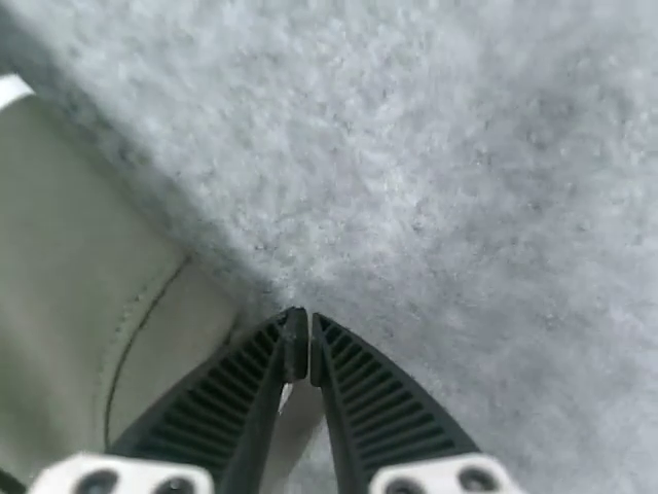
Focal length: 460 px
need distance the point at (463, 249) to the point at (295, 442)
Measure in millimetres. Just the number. 77
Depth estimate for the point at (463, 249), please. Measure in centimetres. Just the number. 14.5
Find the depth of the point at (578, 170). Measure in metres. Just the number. 0.149
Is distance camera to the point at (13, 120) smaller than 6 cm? No.
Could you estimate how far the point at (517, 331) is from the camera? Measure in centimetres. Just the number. 15.5
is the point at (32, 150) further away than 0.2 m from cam No.
